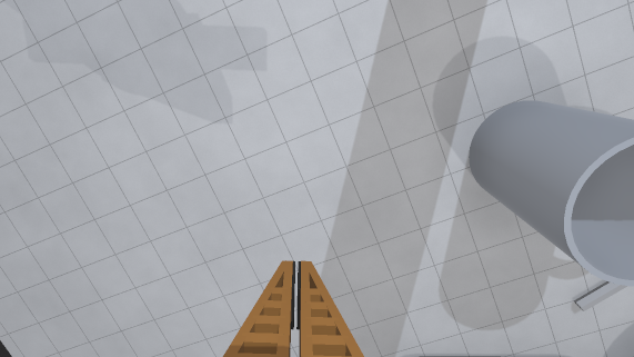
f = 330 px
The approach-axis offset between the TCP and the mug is 64 millimeters.
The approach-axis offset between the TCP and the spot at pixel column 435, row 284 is 115 millimeters.
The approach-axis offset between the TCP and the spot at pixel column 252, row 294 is 121 millimeters.
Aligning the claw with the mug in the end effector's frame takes 184 millimeters to the right and 5 millimeters up.
